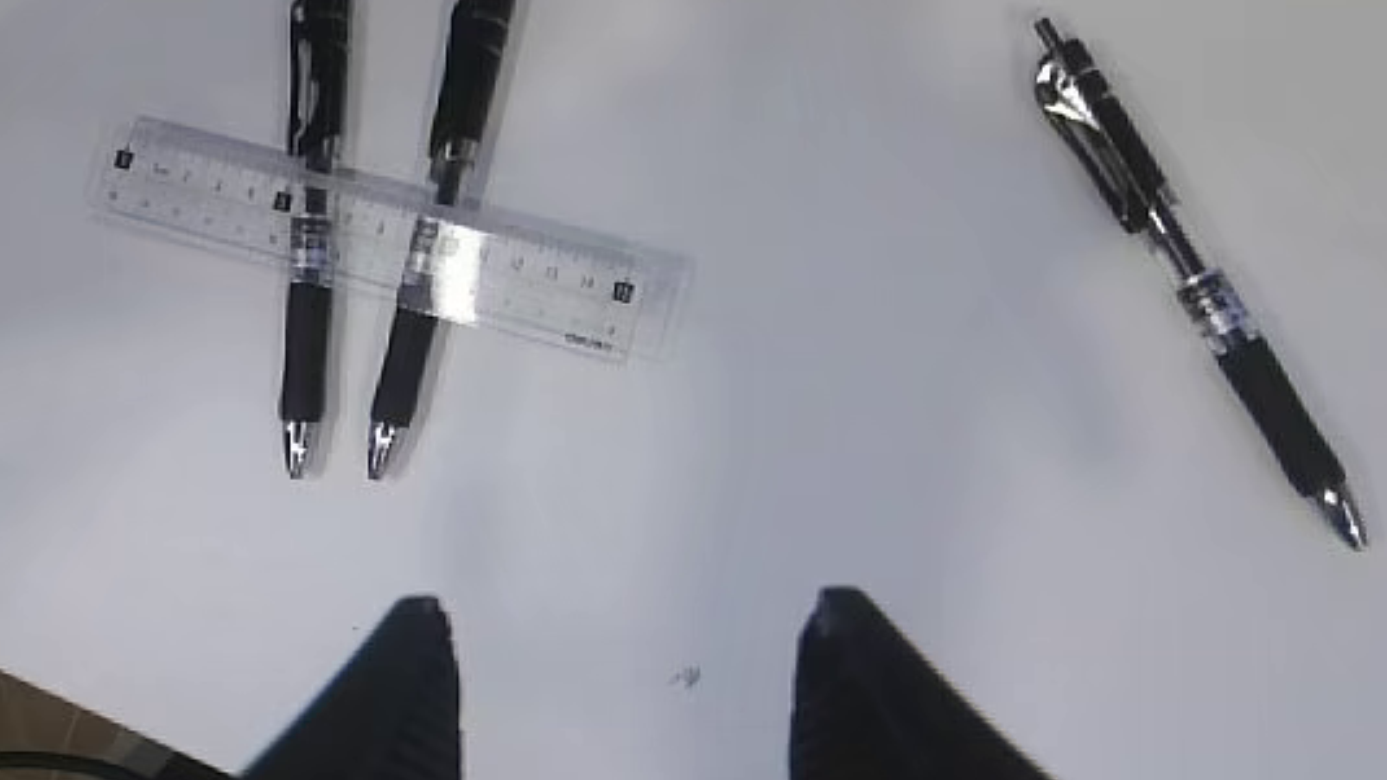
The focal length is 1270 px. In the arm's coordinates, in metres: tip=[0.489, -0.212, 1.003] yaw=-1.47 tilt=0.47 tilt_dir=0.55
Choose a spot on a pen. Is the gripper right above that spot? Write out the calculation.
Pen: at (1074, 94)
Going straight down, the gripper lands at: (775, 452)
Error right in the image ≈ 0.074 m
Error up in the image ≈ 0.089 m
Image right, in the arm's axes = (cos(yaw), sin(yaw)) = (cos(-1.47), sin(-1.47)) = (0.101, -0.995)
Image up, in the arm's axes = (-sin(yaw), cos(yaw)) = (0.995, 0.101)
Move = error right × image right + error up × image up = 0.074 × (0.101, -0.995) + 0.089 × (0.995, 0.101) = (0.096, -0.065) m
Goal = tip + move = (0.489, -0.212) + (0.096, -0.065) = (0.585, -0.277) m
Distance to move = √(0.096² + (-0.065)²) = 0.116 m
Lined up (within 0.02 m)? 0.116 ≥ 0.02, so no
